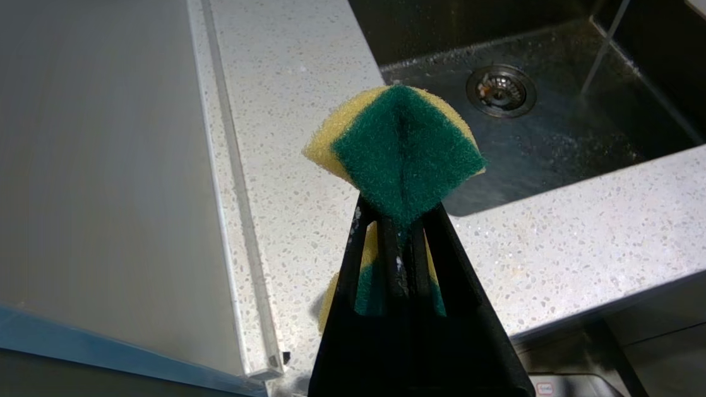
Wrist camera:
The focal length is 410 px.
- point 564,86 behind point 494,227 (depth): 366 mm
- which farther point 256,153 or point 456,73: point 456,73
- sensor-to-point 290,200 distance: 354 mm
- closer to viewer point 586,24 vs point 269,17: point 269,17
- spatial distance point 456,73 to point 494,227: 467 mm
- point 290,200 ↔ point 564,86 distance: 576 mm
